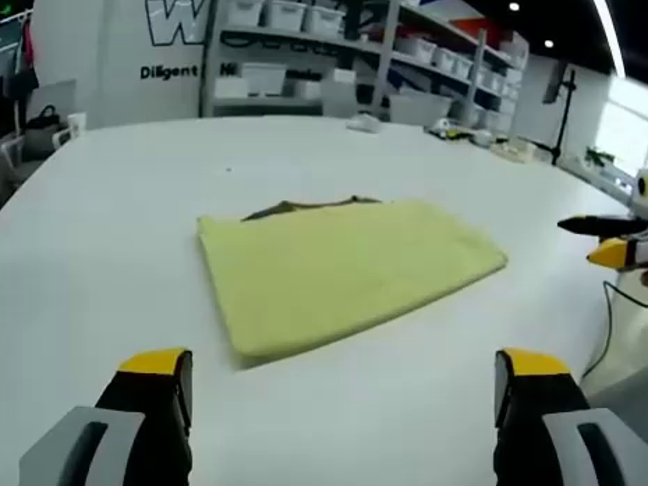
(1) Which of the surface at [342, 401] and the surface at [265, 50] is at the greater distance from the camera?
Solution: the surface at [265, 50]
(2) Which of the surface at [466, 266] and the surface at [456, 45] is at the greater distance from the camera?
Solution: the surface at [456, 45]
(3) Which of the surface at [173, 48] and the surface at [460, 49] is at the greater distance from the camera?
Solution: the surface at [460, 49]
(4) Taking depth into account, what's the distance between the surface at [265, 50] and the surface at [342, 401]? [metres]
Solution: 2.88 m
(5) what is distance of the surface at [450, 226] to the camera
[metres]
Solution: 0.42 m
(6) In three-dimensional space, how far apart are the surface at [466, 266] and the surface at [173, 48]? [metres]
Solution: 2.72 m
